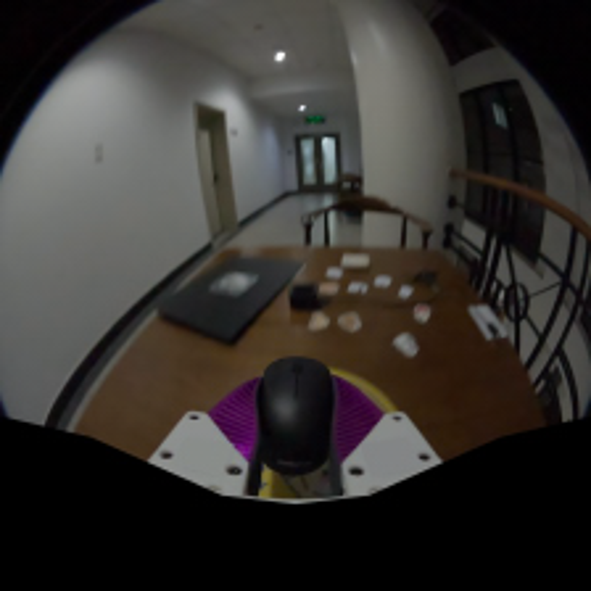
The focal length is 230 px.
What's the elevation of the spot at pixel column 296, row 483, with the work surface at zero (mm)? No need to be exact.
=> ~0 mm
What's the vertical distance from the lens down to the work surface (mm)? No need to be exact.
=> ~237 mm
